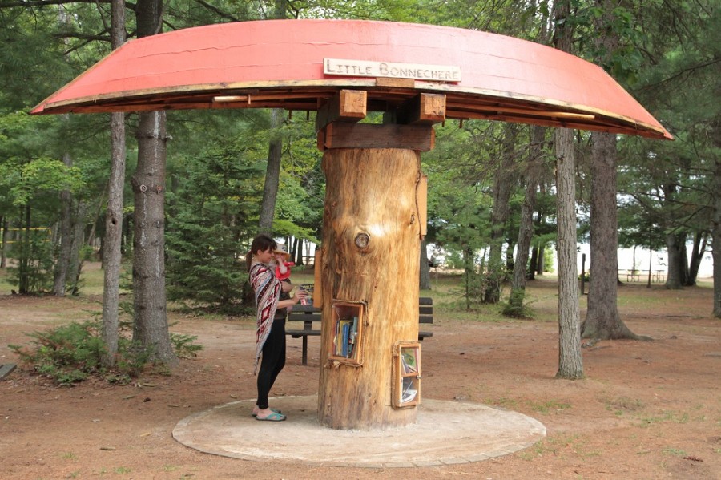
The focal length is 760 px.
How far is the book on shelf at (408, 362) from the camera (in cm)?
704.3
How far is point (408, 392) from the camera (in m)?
7.05
